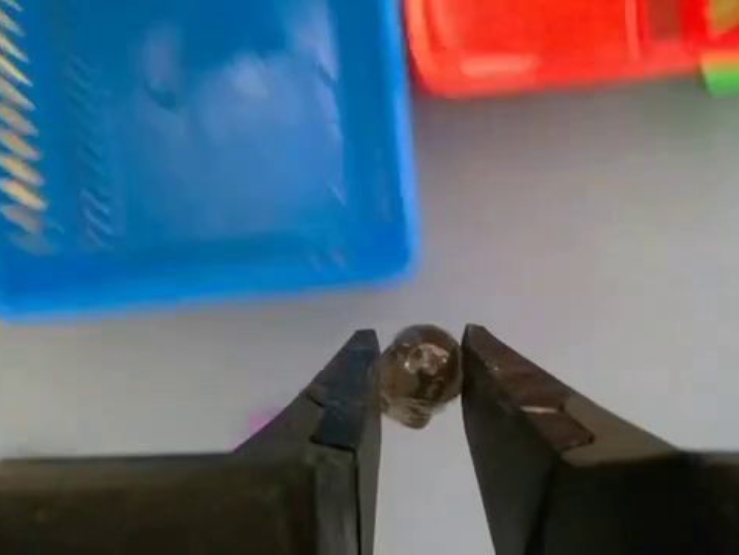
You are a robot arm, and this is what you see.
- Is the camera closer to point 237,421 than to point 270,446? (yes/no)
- No
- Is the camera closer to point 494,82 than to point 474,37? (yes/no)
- Yes
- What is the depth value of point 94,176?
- ~169 mm
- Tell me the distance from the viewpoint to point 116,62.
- ~177 mm
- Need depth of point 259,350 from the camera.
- ~186 mm
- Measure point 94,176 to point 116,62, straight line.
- ~43 mm
